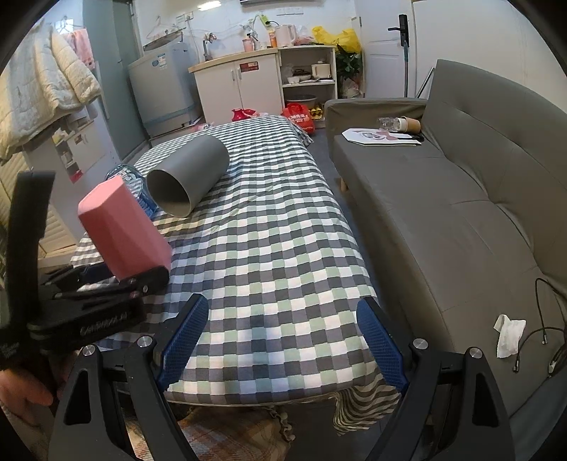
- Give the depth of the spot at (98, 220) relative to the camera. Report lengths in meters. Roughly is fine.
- 0.12 meters.
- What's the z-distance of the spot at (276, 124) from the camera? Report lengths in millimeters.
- 441 millimeters.
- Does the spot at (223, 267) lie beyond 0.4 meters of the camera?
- No.
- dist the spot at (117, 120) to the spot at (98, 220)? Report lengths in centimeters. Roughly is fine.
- 183 centimeters.
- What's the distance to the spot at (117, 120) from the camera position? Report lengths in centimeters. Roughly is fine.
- 117 centimeters.
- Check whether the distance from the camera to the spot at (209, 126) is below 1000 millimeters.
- No.
